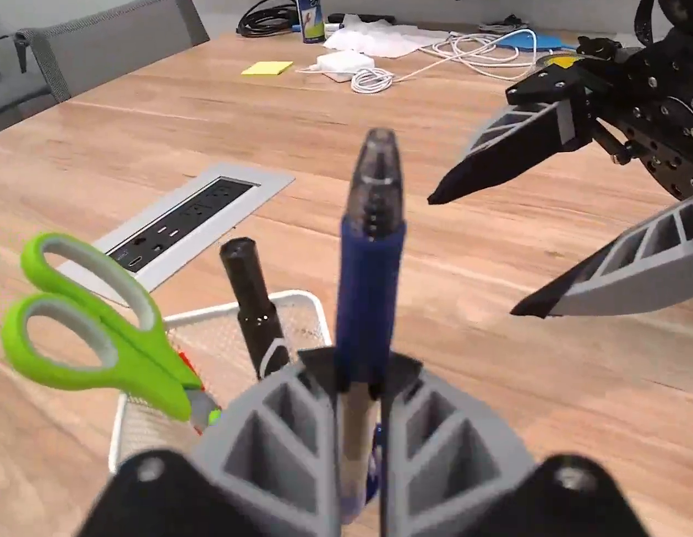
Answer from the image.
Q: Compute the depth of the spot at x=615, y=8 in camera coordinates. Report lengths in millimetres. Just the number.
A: 970
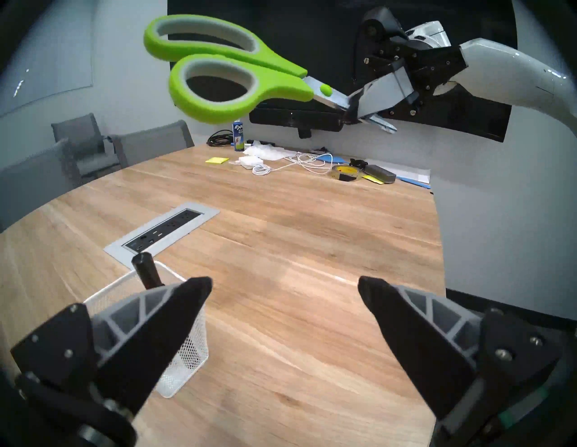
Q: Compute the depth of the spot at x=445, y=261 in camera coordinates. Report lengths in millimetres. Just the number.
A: 1123
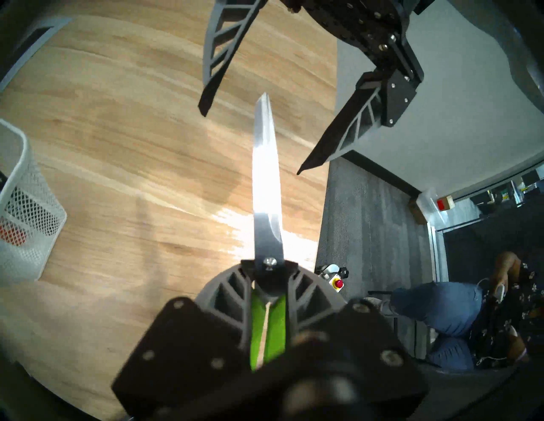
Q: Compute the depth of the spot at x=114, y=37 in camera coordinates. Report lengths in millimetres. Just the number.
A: 231
